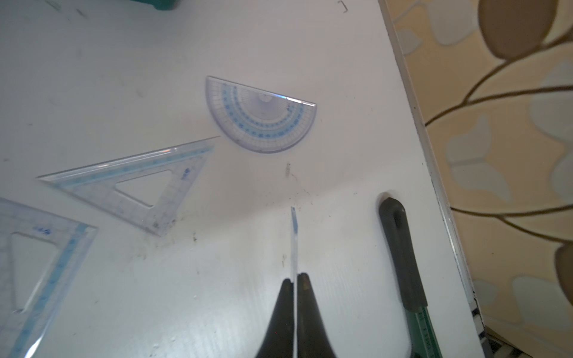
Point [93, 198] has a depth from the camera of 5.9 in.
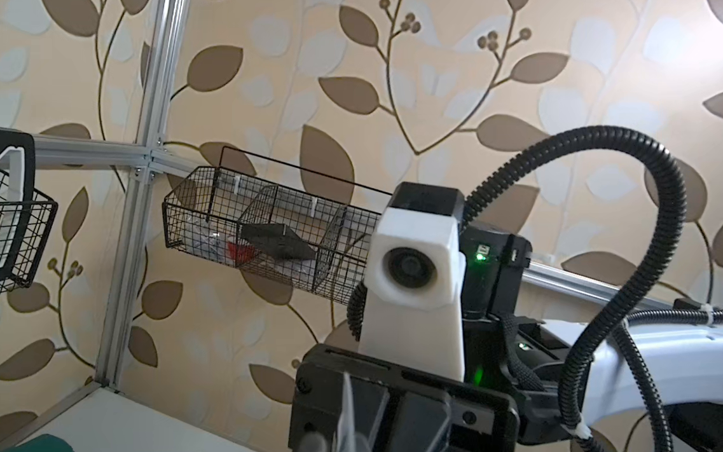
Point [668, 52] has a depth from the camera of 26.0 in.
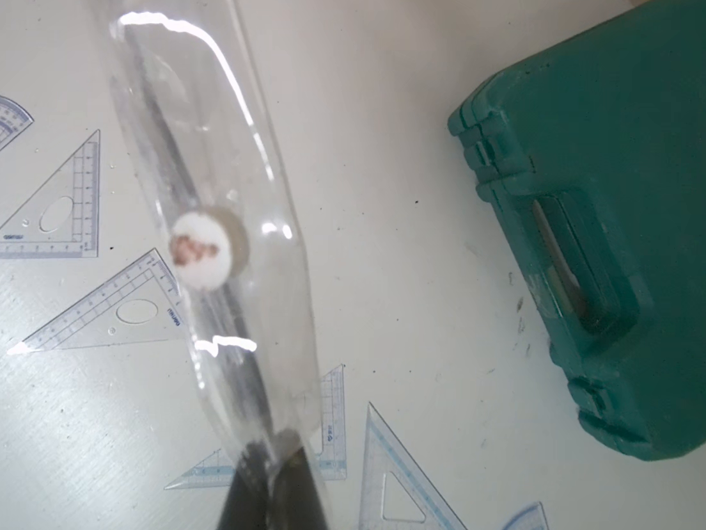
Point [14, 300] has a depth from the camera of 10.0 in.
